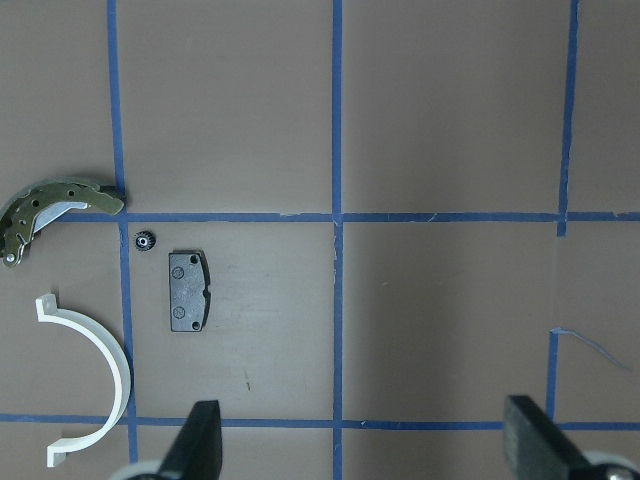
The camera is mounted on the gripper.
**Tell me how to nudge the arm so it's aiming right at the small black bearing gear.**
21.0 cm to the left and 2.0 cm up

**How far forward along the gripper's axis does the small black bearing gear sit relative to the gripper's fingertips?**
35.4 cm

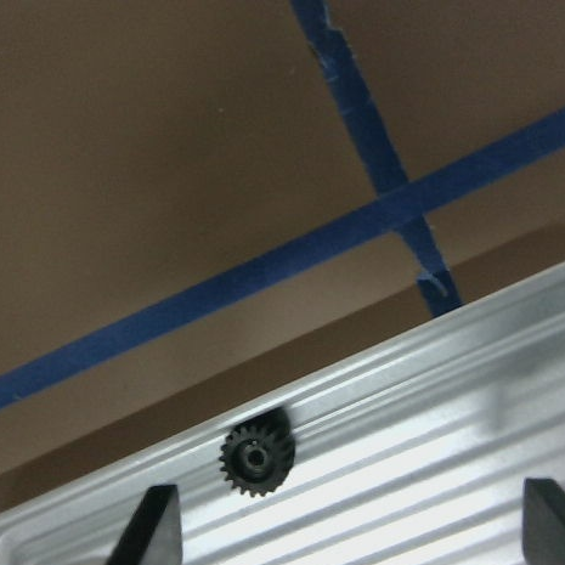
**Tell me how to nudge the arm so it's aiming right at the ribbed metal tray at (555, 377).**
6.1 cm to the right and 3.2 cm up

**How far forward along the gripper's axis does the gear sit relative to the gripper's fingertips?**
0.9 cm

